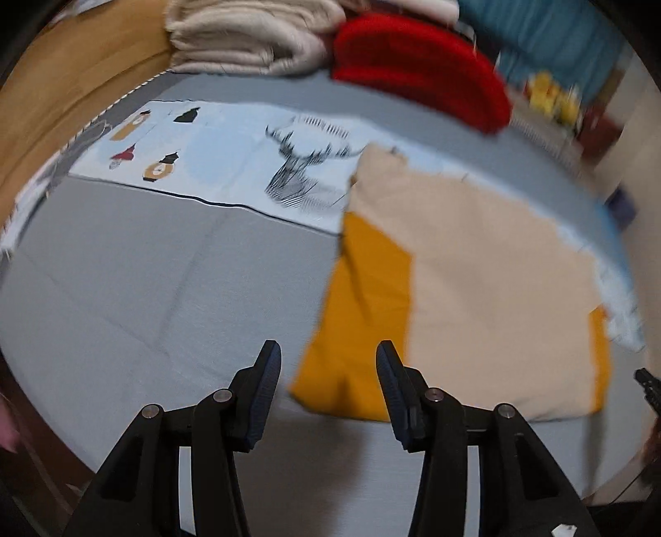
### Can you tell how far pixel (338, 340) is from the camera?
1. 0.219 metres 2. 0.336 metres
1

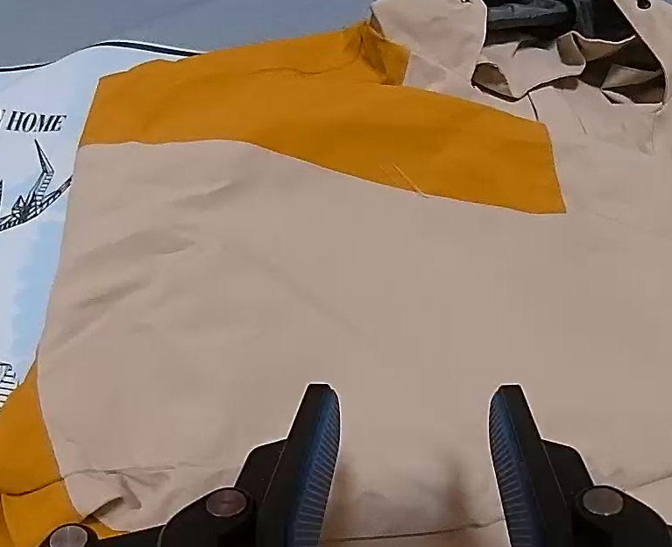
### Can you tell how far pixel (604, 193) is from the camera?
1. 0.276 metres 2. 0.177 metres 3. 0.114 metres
1

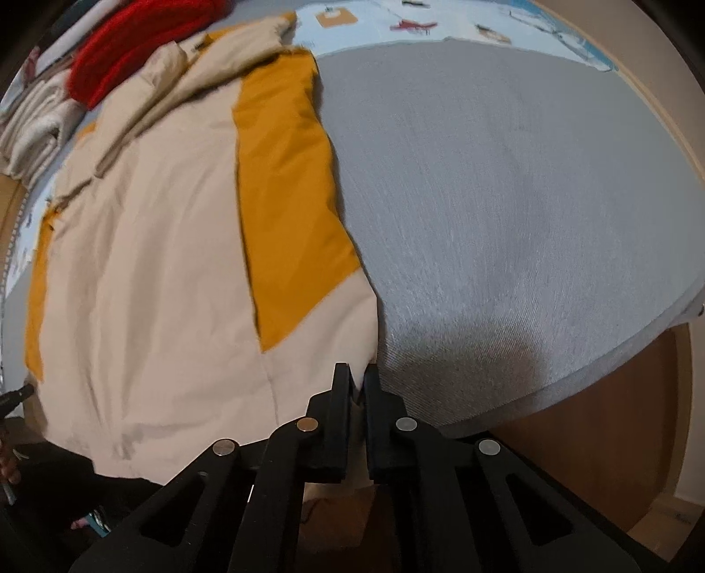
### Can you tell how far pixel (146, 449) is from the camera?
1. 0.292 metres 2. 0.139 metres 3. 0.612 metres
2

